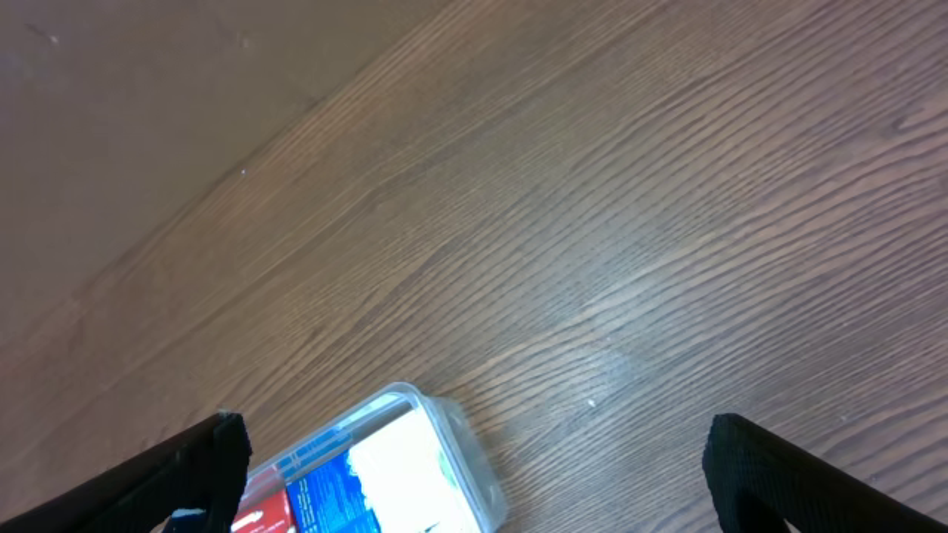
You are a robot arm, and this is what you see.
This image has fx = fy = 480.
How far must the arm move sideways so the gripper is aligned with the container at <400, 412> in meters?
Left 0.059 metres.
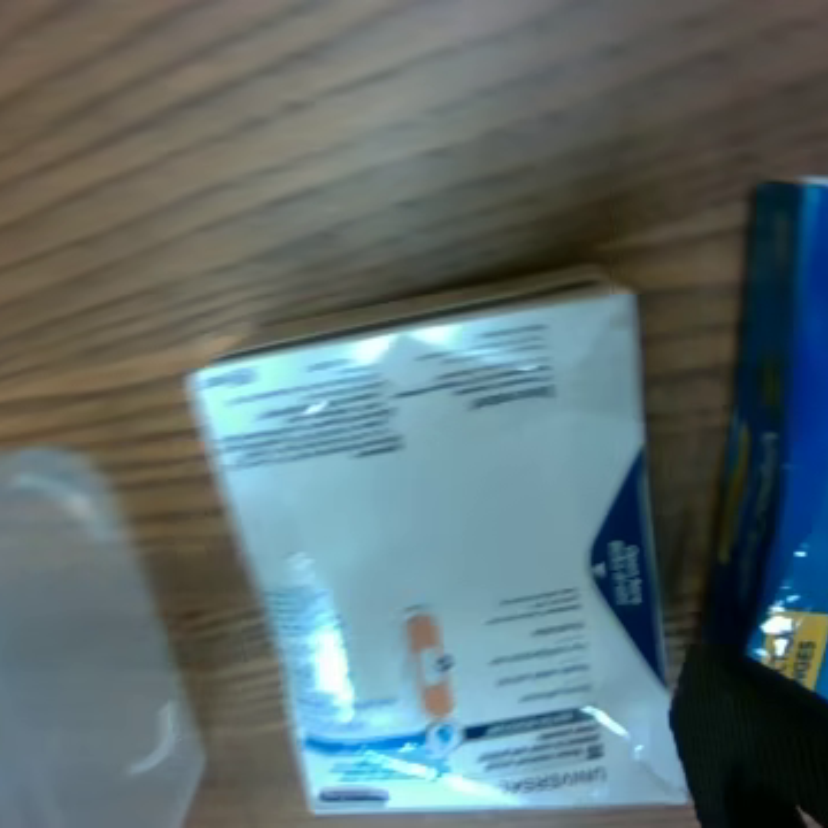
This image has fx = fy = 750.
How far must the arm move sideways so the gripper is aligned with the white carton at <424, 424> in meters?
Right 0.021 metres.
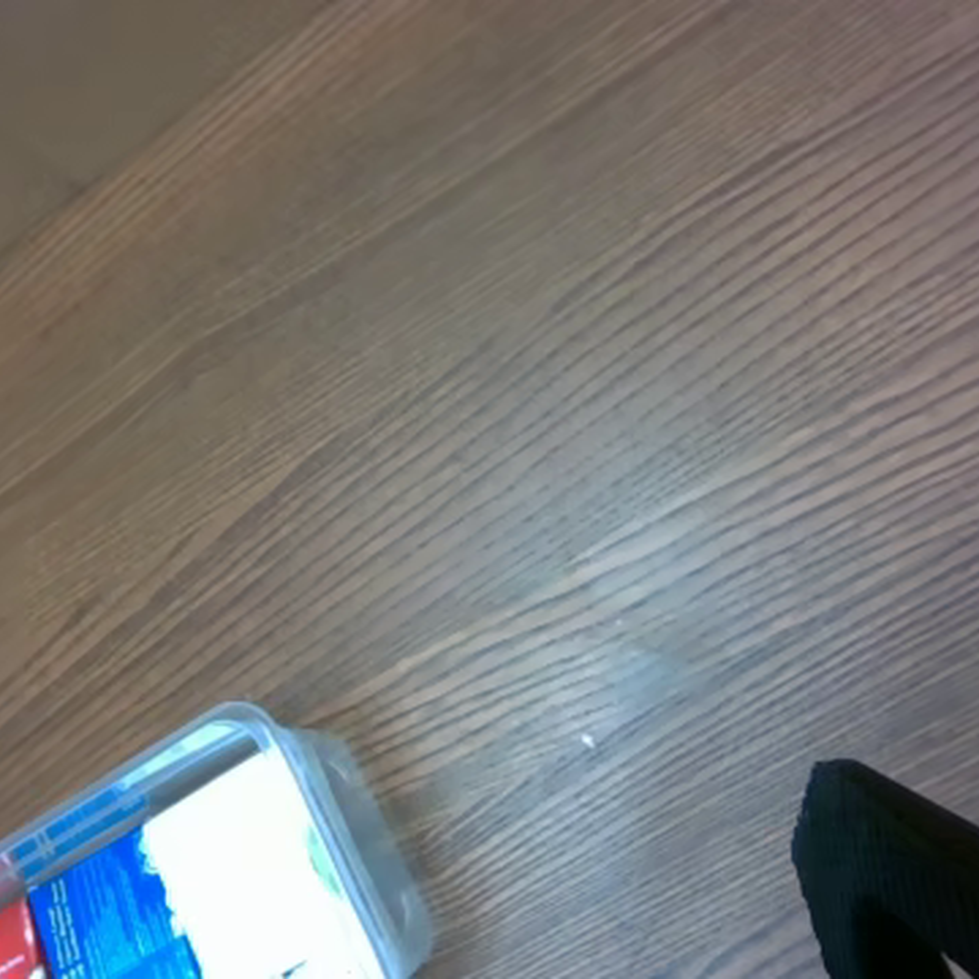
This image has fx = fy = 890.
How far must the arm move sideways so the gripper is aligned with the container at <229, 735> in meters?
Left 0.060 metres.
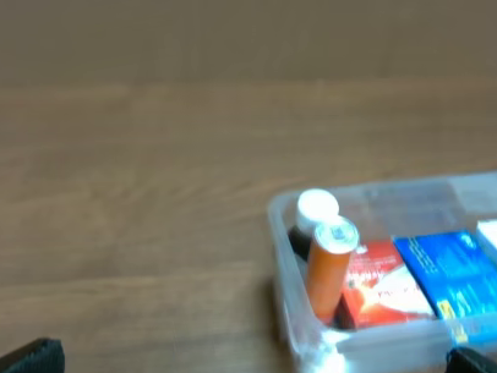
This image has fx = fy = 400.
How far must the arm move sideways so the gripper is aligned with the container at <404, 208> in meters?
Right 0.137 metres.
